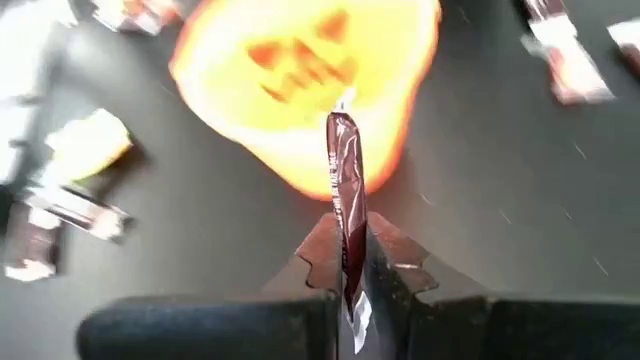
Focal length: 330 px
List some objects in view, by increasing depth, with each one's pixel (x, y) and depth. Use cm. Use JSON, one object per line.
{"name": "red white candy wrapper", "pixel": [343, 135], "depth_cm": 10.3}
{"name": "red white candy wrapper", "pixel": [576, 79], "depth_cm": 25.4}
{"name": "orange pumpkin bowl", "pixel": [267, 77], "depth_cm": 26.7}
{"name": "red white candy wrapper", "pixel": [73, 207], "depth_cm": 30.0}

